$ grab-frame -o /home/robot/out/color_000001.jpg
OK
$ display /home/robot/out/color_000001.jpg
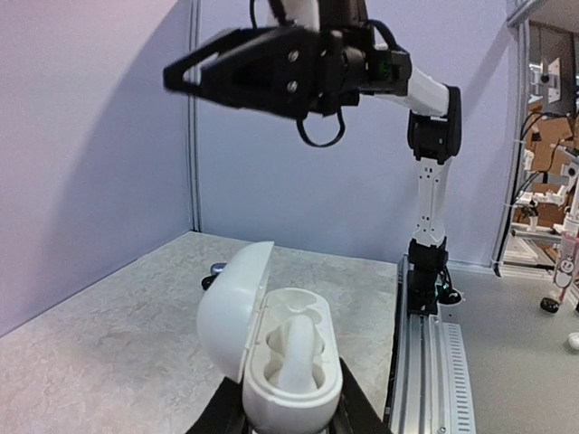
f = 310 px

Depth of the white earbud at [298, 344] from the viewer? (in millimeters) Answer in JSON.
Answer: {"answer_mm": 73}
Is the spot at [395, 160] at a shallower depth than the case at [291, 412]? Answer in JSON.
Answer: {"answer": false}
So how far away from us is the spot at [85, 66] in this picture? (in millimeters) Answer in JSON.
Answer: {"answer_mm": 575}
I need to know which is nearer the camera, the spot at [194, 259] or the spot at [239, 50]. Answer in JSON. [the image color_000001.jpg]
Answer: {"answer": "spot at [239, 50]"}
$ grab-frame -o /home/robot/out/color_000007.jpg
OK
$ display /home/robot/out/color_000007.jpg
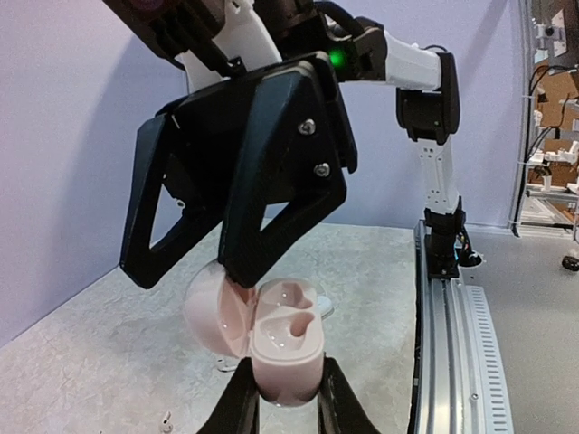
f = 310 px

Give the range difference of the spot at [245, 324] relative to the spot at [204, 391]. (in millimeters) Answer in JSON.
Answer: {"answer_mm": -279}
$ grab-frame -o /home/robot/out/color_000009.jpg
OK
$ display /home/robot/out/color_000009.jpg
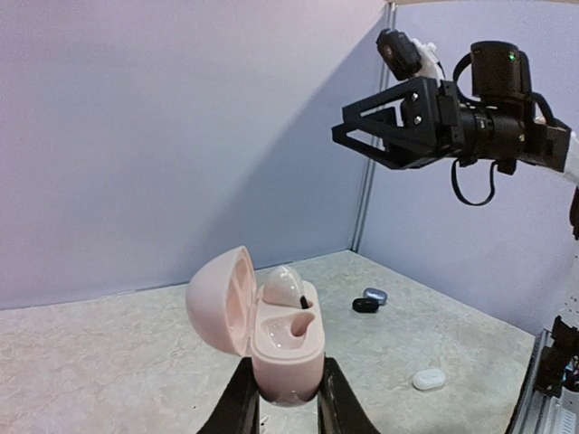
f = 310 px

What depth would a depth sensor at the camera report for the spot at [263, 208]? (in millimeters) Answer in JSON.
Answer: {"answer_mm": 823}
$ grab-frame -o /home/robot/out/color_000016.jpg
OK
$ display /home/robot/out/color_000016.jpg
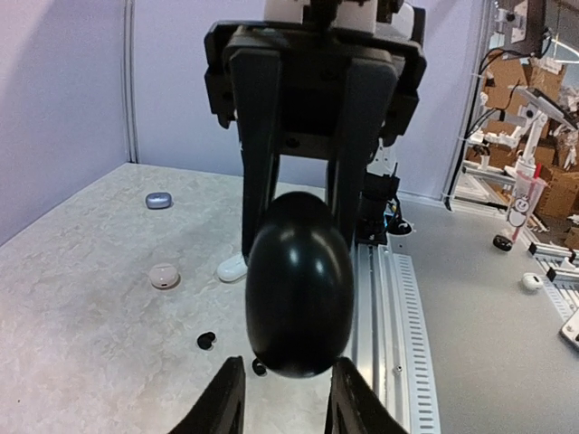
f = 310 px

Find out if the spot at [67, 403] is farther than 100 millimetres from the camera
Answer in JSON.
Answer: {"answer": true}
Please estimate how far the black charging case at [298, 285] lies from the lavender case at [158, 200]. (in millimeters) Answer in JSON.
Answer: {"answer_mm": 680}
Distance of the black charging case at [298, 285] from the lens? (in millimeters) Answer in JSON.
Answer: {"answer_mm": 59}
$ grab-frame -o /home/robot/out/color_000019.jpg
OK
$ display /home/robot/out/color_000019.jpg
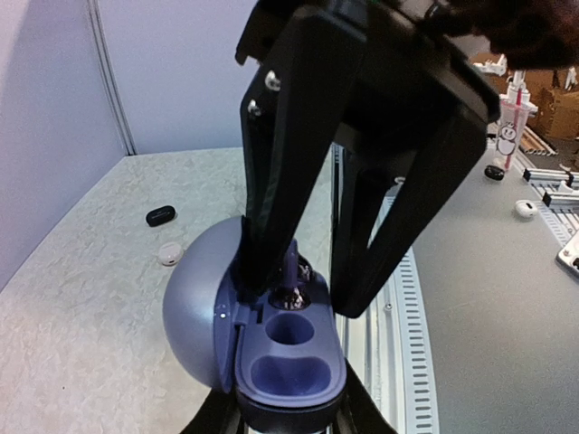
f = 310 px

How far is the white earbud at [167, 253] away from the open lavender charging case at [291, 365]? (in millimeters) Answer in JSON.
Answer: {"answer_mm": 517}
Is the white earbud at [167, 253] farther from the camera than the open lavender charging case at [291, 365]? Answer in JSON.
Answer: {"answer": true}
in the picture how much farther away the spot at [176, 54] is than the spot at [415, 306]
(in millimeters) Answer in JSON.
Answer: {"answer_mm": 400}
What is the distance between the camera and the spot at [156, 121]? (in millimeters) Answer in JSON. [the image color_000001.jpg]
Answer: {"answer_mm": 856}
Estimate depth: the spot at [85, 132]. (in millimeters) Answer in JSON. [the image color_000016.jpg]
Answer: {"answer_mm": 726}
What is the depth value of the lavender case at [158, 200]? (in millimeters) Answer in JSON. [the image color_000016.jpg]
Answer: {"answer_mm": 669}
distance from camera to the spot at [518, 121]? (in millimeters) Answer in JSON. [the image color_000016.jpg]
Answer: {"answer_mm": 716}
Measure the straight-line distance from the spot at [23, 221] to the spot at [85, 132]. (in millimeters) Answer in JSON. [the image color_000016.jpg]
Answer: {"answer_mm": 309}
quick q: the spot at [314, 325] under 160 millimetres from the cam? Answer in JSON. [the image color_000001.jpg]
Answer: {"answer": true}
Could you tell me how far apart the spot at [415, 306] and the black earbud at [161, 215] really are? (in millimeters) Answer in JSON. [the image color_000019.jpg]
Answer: {"answer_mm": 513}
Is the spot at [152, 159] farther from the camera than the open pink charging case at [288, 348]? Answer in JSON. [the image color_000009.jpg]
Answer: {"answer": true}
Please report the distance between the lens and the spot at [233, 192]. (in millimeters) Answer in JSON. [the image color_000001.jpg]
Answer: {"answer_mm": 1033}
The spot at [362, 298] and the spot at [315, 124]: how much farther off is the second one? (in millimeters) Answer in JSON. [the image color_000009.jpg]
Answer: {"answer_mm": 145}
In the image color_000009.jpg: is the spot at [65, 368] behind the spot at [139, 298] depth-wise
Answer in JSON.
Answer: {"answer": false}
